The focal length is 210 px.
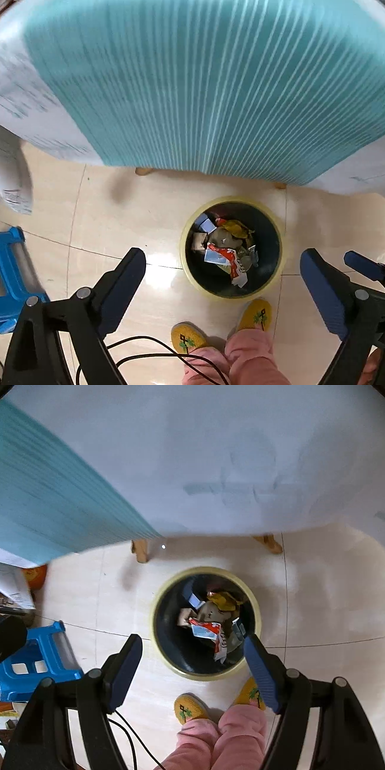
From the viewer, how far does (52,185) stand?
718 millimetres

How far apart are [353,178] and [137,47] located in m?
0.22

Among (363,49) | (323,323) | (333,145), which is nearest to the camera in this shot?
(363,49)

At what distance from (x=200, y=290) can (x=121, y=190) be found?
460 millimetres

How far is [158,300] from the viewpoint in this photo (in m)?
0.62

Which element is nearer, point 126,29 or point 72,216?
point 126,29

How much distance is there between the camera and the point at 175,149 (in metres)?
0.18

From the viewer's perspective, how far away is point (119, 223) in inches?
26.79

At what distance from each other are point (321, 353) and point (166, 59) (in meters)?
1.02

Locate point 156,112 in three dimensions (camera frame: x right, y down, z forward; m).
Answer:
(-0.025, -0.053, 0.128)

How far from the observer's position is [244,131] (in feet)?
0.44

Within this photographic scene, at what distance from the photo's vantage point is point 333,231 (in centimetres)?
65.9

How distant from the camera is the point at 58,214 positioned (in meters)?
0.69

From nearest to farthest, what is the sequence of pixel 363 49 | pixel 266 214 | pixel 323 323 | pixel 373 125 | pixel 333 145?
pixel 363 49, pixel 373 125, pixel 333 145, pixel 266 214, pixel 323 323

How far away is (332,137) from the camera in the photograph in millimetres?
116

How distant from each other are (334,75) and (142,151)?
0.543ft

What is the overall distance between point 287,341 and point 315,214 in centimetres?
50.7

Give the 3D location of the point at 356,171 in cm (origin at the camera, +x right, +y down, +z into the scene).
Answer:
(15.4, -2.1, 15.0)

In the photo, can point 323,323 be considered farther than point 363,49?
Yes

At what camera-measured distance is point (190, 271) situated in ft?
1.35

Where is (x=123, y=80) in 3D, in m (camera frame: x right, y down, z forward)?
(-0.041, -0.063, 0.101)

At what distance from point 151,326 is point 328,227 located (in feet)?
2.47

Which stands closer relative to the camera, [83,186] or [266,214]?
[266,214]
